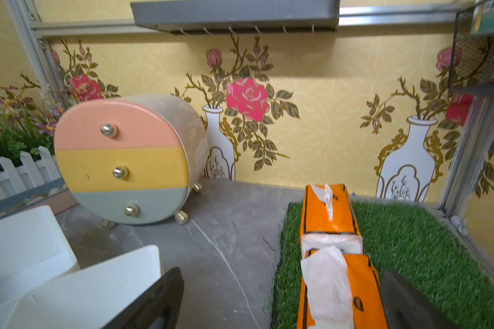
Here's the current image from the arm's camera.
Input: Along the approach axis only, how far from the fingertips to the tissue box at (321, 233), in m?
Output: 0.176
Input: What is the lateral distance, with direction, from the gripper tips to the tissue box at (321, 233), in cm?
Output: right by 6.6
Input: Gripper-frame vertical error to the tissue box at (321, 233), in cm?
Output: down by 14.7
